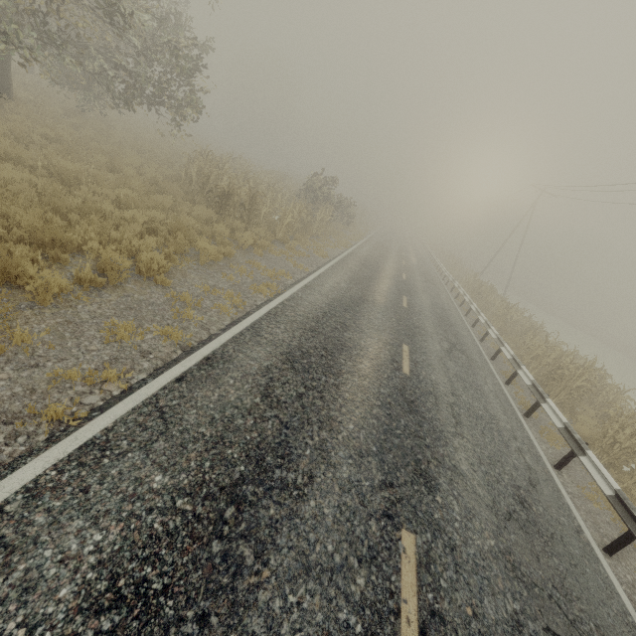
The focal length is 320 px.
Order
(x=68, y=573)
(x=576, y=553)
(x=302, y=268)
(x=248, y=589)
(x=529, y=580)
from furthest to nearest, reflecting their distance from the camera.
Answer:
(x=302, y=268) > (x=576, y=553) > (x=529, y=580) > (x=248, y=589) > (x=68, y=573)

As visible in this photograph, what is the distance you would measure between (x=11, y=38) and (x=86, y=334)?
10152 mm

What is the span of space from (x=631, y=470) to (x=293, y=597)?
10.2 m

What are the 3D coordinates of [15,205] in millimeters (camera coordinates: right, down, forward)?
(-5825, -2171, 6121)

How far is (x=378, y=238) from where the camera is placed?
32.5 metres

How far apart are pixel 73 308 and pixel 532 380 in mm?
11221

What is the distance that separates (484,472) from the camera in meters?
5.56

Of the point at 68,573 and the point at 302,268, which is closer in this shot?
the point at 68,573

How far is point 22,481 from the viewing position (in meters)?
2.68

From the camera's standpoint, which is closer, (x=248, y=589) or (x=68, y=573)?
(x=68, y=573)

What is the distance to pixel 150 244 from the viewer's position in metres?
6.93

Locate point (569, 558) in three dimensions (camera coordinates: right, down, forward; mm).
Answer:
(3754, 3591, 4738)

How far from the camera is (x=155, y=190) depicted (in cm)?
1238

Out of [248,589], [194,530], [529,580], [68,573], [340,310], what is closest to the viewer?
[68,573]

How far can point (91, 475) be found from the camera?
2.93 m

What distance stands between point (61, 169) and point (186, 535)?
33.7 ft

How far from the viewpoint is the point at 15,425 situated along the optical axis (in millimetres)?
3166

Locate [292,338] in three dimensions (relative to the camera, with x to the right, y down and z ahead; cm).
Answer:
(-54, 43, 672)

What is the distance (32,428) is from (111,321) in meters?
2.05

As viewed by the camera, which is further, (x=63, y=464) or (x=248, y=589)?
(x=63, y=464)

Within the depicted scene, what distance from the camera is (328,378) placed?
594 cm

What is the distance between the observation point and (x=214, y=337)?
570 centimetres
